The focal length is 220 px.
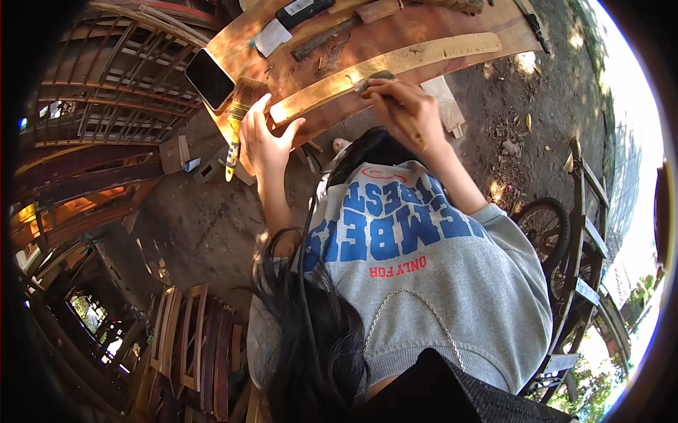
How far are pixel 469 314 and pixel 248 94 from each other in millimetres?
459

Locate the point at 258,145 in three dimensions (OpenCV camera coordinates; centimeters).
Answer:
(-12.7, -10.5, 29.6)

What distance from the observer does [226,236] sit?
5.094 feet

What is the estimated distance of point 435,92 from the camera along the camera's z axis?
90.2cm

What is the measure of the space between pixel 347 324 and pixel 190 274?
2.535 m

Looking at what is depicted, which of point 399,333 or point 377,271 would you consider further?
point 377,271

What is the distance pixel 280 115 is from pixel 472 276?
346 millimetres

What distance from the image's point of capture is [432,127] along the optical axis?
0.240 meters

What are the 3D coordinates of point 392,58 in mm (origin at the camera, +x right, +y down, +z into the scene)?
(77, -239, 261)

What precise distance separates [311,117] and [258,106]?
0.108 metres

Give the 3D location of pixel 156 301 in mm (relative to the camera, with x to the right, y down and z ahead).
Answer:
(-2821, 1325, 2165)

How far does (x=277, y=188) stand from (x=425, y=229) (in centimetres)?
23.4

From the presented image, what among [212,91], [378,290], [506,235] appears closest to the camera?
[378,290]

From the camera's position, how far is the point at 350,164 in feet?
1.256

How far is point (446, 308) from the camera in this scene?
164 mm

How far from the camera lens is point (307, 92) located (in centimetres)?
29.7

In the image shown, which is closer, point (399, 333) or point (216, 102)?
point (399, 333)

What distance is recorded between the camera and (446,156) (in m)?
0.264

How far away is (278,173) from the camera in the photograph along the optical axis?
0.328 m

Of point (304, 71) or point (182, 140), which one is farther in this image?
point (182, 140)

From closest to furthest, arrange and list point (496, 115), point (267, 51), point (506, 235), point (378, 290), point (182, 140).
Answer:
point (378, 290), point (506, 235), point (267, 51), point (496, 115), point (182, 140)

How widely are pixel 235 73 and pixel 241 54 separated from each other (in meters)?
0.042

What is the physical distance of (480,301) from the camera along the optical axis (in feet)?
0.520
